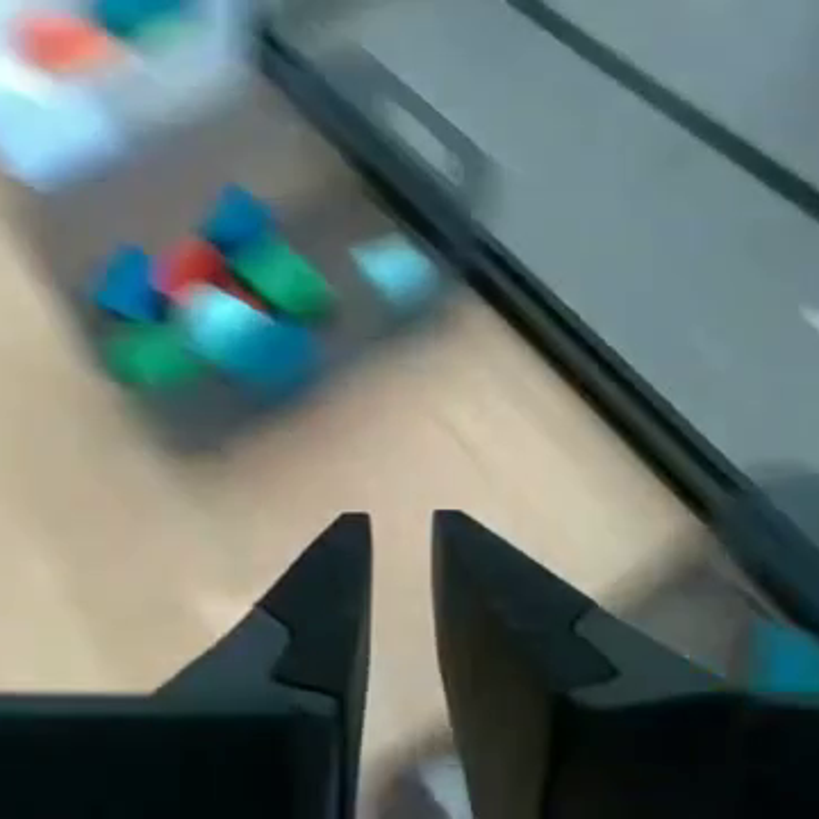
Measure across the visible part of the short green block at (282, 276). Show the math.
True size ≈ 5.2 cm
Opposite edges: (250, 248), (323, 313)
Apparent size = sqrt((323 - 250)^2 + (313 - 248)^2) = 98 px
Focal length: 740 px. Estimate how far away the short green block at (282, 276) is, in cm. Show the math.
Depth = focal length * true size / apparent size = 740 * 5.2 / 98 = 39.3 cm
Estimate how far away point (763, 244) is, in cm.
43.0
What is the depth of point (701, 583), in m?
0.305
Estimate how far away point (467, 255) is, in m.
0.378
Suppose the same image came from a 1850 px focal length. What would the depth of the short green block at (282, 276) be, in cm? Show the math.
Depth = focal length * true size / apparent size = 1850 * 5.2 / 98 = 98.2 cm
